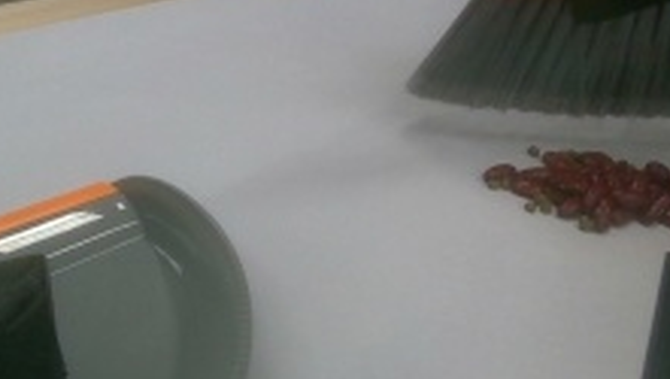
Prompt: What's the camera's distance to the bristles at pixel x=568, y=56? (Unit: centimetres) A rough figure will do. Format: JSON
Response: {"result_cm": 31}

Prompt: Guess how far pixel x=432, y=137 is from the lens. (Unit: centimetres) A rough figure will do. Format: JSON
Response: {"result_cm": 32}

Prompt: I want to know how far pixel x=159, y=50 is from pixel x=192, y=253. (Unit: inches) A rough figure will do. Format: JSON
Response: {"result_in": 8}

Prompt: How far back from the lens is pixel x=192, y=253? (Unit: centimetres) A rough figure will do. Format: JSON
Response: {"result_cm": 22}

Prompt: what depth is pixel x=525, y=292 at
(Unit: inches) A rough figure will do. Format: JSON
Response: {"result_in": 9}

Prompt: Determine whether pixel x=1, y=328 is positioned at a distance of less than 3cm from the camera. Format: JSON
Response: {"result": false}

